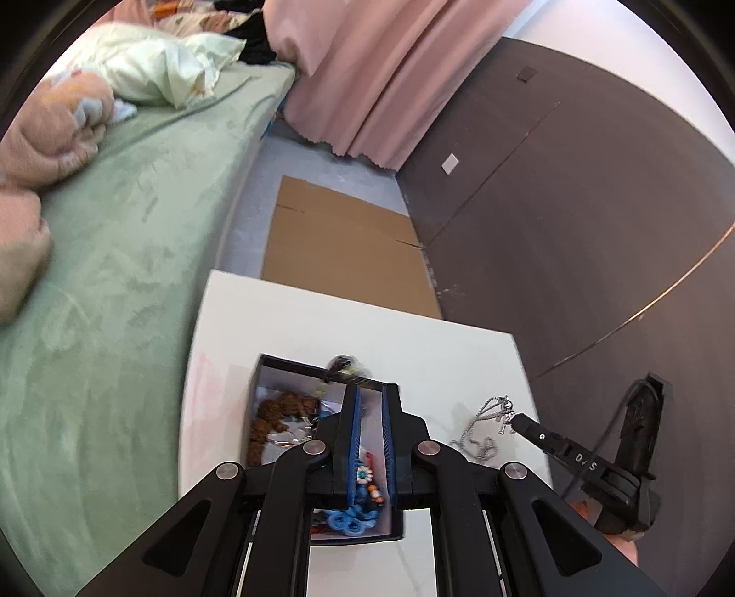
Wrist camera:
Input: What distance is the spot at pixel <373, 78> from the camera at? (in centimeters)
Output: 99.0 centimeters
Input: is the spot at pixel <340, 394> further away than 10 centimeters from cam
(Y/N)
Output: Y
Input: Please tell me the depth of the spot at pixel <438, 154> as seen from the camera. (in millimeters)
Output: 1258 millimeters
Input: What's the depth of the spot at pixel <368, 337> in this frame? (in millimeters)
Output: 295 millimeters
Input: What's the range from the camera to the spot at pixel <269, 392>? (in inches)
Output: 8.0 inches
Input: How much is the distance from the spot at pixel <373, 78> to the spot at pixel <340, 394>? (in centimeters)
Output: 143.9 centimeters
